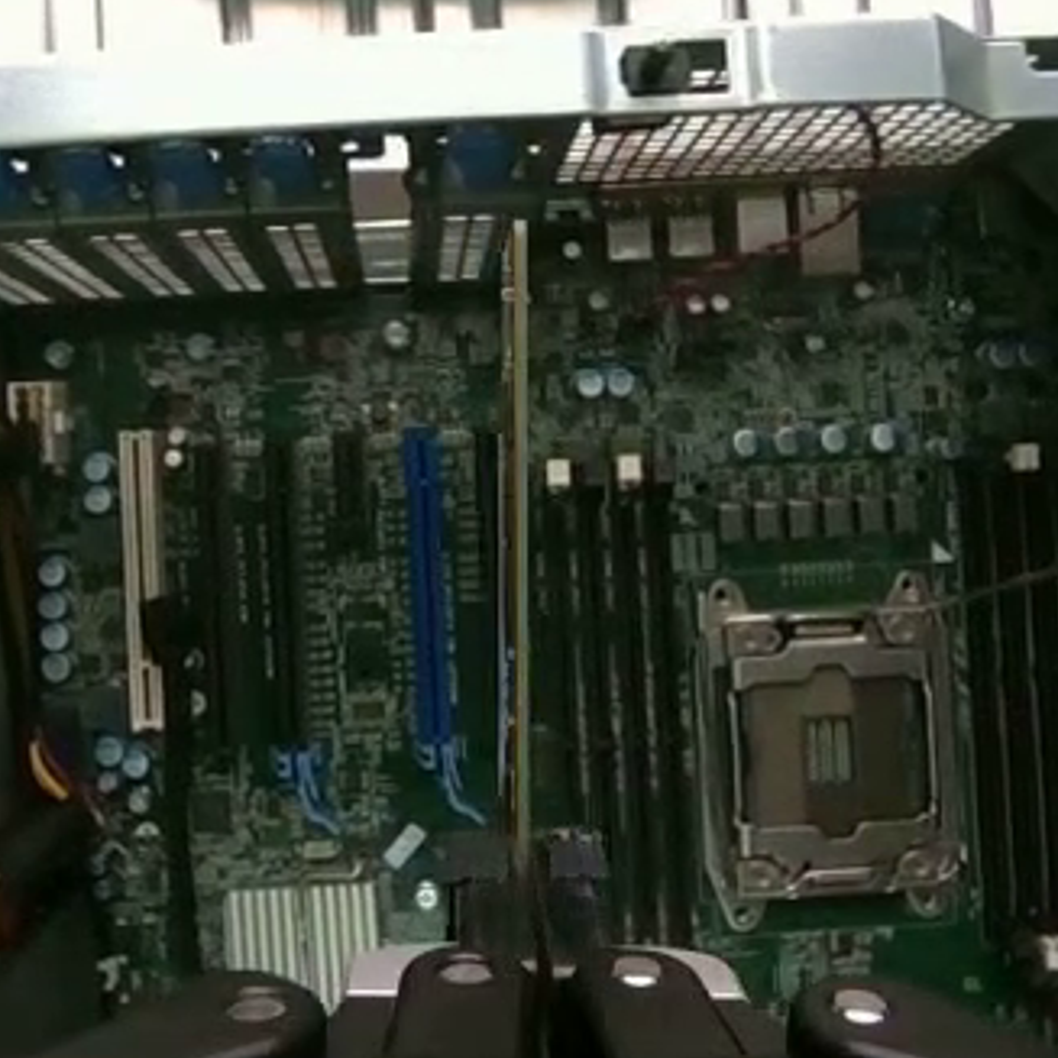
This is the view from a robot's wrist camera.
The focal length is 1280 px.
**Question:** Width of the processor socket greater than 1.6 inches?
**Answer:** yep

